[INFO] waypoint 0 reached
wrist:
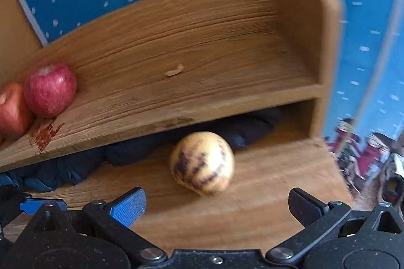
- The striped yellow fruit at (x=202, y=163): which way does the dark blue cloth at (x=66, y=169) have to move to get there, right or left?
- Right.
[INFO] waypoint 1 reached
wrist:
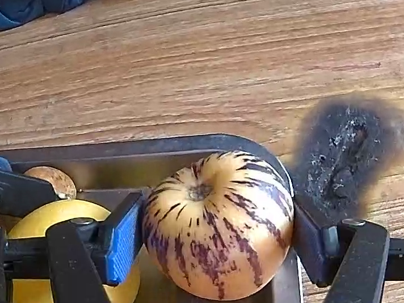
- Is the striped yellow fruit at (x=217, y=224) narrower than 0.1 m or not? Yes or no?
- Yes.
